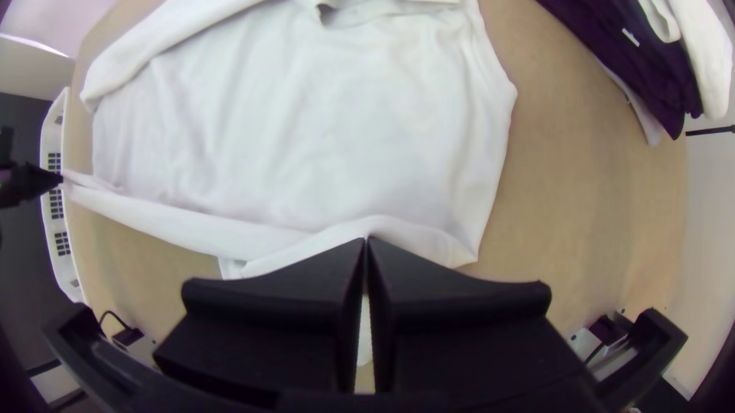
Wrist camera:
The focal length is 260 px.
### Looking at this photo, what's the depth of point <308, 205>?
Approx. 0.22m.

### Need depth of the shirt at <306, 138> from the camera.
Approx. 0.22m.

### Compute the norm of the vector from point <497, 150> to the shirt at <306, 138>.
Approx. 0.16m.

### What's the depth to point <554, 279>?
Approx. 0.20m.

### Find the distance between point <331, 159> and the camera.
Approx. 0.22m.

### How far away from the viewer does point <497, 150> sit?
Approx. 0.21m.

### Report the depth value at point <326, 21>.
Approx. 0.22m.

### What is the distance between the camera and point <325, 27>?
Approx. 0.22m.

